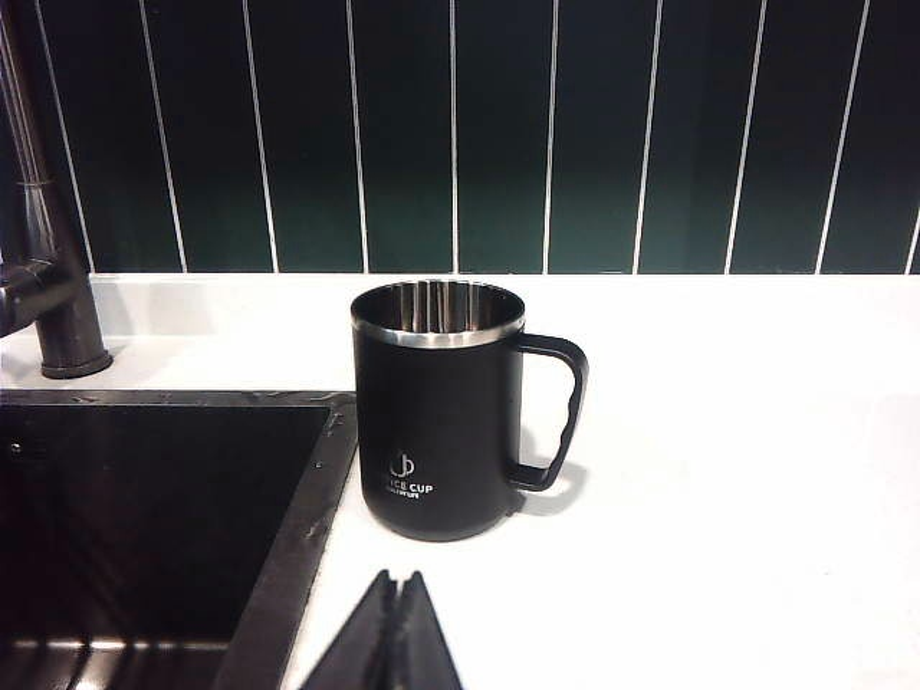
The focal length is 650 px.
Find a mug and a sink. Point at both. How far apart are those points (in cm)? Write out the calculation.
Mug: at (439, 423), depth ≈ 28.9 cm
Sink: at (145, 534), depth ≈ 47.0 cm
Gap in the image plane ≈ 24.0 cm
Depth gap = 47.0 − 28.9 = 18.1 cm
Straight-line distance = √(gap in the image plane² + depth gap²) = √(24.0² + 18.1²) = 30.1 cm
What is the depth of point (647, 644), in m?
0.261
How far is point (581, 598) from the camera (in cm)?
28.4
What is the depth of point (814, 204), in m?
0.537
